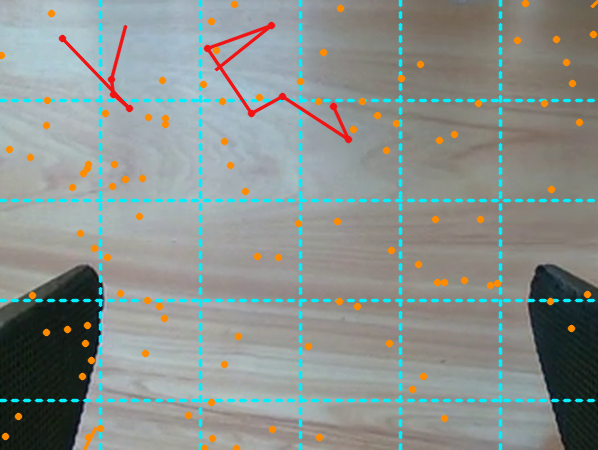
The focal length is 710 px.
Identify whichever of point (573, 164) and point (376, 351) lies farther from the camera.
Point (376, 351)
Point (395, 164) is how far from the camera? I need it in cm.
20.8 centimetres
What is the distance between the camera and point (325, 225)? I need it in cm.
22.3 centimetres
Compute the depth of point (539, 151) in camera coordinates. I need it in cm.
19.5 centimetres
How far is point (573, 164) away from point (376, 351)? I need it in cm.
9.0 centimetres
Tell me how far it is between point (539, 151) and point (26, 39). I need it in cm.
15.7 centimetres
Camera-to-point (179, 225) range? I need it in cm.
23.6 centimetres
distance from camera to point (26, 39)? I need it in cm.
21.8 centimetres
